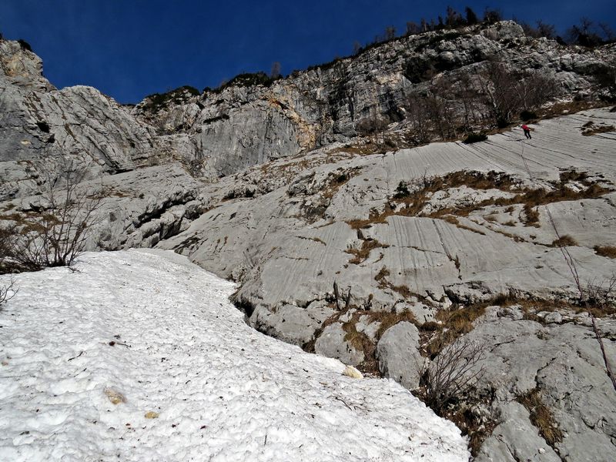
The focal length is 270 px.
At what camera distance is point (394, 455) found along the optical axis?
20.5 ft

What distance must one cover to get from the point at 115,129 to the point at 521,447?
66386mm

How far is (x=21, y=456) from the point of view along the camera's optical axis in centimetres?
457

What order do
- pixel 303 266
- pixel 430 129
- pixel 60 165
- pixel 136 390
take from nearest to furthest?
pixel 136 390, pixel 303 266, pixel 60 165, pixel 430 129

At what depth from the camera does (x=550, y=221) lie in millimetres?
13406

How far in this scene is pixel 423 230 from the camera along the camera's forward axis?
1556 centimetres

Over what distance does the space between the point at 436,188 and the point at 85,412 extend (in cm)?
2289

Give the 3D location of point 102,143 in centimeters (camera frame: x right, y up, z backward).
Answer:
(-3627, 1545, -4841)

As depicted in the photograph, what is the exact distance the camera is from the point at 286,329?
12.5 m

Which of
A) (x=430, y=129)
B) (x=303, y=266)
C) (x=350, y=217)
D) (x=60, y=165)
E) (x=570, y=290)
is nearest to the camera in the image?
(x=570, y=290)

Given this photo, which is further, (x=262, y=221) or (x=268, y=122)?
(x=268, y=122)

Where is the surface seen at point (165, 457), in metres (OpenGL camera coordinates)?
(-2.78, -4.43, -5.36)

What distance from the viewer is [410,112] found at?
63.9 m

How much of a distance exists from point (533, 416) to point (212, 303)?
13.7 metres

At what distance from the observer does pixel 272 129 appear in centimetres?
7500

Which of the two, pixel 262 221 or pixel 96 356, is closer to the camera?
pixel 96 356

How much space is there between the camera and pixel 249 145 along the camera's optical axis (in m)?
72.2

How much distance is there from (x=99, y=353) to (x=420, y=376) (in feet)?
31.5

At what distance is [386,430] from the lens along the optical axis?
6891mm

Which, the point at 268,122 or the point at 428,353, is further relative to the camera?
the point at 268,122

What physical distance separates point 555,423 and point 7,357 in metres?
12.8

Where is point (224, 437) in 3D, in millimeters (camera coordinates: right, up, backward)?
(-1816, -4495, -5953)

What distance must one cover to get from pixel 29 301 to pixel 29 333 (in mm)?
2719
